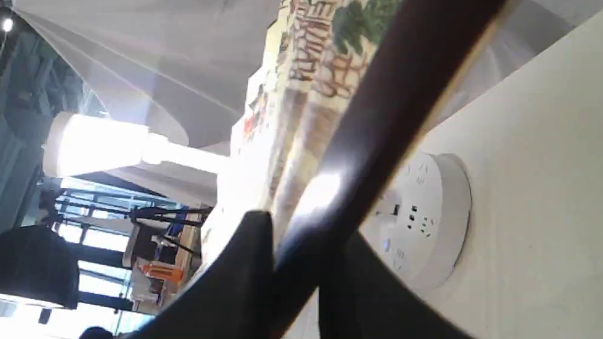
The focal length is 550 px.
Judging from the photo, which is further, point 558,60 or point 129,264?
point 129,264

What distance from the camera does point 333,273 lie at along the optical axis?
0.09 meters

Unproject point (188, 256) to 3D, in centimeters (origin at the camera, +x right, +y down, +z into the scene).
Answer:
(-66.2, 50.6, 324.5)

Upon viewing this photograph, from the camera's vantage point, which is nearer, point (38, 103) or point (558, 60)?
point (558, 60)

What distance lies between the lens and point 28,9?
6.392 ft

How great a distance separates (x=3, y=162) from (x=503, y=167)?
6.06 meters

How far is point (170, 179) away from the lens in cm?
315.7

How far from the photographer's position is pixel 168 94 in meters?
2.34

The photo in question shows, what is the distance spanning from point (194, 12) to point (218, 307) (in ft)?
5.95

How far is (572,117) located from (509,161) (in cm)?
7.8

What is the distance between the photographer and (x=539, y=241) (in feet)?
1.44

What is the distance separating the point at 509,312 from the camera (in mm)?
456

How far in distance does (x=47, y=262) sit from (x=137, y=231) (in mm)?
746

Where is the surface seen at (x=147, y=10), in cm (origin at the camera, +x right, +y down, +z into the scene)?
(-52.1, -53.9, 180.5)

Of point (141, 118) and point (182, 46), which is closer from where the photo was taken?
point (182, 46)

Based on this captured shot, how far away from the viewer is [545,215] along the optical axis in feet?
1.43

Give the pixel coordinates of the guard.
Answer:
(388, 93)

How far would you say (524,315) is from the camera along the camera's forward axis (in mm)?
440
